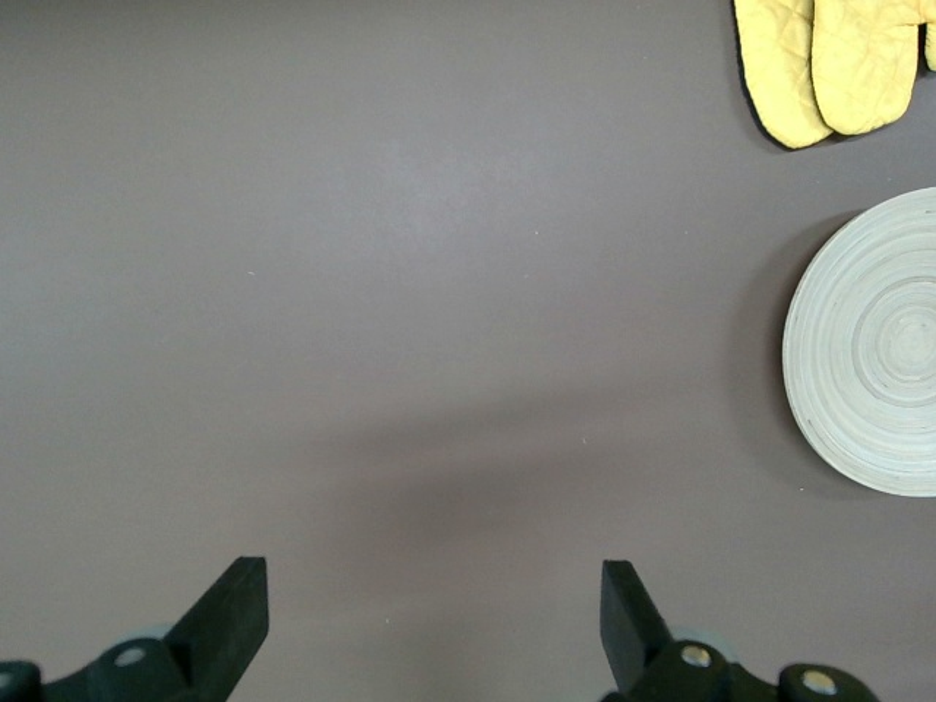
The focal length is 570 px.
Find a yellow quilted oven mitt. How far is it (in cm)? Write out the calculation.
Position in the image: (775, 28)
Endpoints: (744, 77), (809, 67)
Apparent span = √((809 - 744)² + (77 - 67)²) = 66 px
Physical span ≈ 5.8 cm
Depth = focal length · physical span / apparent span = 570 · 5.8 / 66 = 50.1 cm
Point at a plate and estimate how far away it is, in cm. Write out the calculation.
Position in the image: (859, 335)
Endpoints: (859, 215), (859, 481)
Apparent span = 481 - 215 = 266 px
Physical span ≈ 26.4 cm
Depth = focal length · physical span / apparent span = 570 · 26.4 / 266 = 56.6 cm
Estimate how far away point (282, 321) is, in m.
0.554
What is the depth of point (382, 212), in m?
0.542
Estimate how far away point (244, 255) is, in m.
0.546
